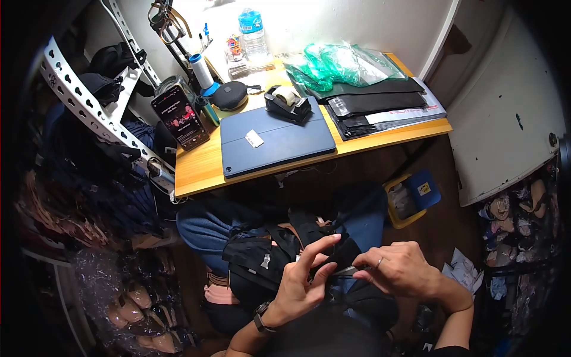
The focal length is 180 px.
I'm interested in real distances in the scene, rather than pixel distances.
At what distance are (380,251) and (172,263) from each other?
1.275 m

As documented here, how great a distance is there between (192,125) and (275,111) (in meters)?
0.193

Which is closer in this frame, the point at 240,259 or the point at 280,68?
the point at 240,259

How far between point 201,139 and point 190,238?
0.247 meters

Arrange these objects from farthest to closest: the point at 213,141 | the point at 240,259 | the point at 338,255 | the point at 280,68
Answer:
the point at 280,68, the point at 213,141, the point at 240,259, the point at 338,255

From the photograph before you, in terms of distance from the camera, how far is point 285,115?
1.267ft

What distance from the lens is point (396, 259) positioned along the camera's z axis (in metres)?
0.189

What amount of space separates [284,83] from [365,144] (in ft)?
0.929

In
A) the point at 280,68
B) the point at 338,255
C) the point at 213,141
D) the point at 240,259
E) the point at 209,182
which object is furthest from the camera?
the point at 280,68

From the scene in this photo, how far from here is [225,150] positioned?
0.376 metres

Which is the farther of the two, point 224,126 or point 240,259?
point 224,126

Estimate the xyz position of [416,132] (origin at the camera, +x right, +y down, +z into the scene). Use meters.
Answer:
(0.333, -0.128, 0.396)

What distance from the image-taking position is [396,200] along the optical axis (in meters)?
0.711

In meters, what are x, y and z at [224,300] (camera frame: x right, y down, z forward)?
(-0.149, 0.262, 0.315)

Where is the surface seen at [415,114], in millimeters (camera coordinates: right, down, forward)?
(340, -184, 398)

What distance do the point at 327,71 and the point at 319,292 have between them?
48.9cm

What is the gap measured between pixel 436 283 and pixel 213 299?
43.0cm

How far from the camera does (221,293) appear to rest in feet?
1.075

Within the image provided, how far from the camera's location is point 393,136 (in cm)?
39.1

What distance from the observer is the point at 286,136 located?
37.9 centimetres

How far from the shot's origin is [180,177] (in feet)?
1.219

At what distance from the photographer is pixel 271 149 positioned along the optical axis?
36.8 cm

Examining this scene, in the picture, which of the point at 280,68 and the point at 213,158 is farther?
the point at 280,68
